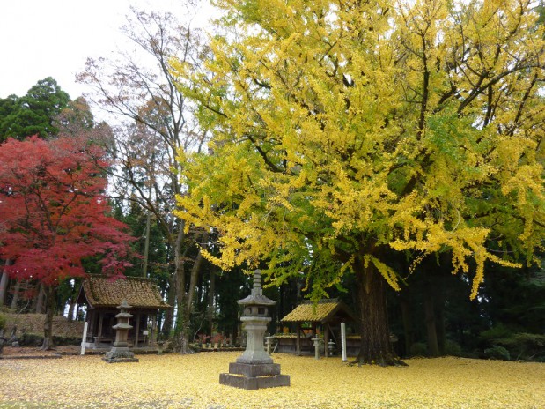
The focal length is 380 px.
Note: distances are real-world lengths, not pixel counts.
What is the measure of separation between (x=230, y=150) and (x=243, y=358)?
3.77 meters

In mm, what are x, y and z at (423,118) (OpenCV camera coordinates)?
(2709, -1545, 6895)

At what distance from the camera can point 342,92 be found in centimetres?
777

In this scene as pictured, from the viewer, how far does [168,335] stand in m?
16.9

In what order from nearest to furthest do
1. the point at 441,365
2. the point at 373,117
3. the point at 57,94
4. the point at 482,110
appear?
the point at 373,117, the point at 482,110, the point at 441,365, the point at 57,94

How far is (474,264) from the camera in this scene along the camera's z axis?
13008mm

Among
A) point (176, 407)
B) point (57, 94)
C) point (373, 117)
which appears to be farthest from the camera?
point (57, 94)

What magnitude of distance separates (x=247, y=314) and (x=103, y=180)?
10496 mm

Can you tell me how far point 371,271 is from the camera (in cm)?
952

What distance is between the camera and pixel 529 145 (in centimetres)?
630

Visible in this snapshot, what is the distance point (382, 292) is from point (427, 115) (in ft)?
17.1

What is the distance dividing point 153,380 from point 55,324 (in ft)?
41.5

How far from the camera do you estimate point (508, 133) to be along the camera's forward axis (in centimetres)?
708

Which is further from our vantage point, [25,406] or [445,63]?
[445,63]

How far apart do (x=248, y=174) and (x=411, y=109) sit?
3.73m

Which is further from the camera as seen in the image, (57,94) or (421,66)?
(57,94)

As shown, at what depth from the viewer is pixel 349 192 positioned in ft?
17.9

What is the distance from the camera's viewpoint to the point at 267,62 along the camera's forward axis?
285 inches

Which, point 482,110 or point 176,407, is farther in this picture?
point 482,110

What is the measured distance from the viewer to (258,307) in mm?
7410

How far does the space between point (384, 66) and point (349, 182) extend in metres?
2.28

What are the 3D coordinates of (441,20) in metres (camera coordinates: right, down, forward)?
(2.74, -2.98, 6.21)

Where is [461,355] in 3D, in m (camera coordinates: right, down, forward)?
(6.92, 5.52, 14.00)
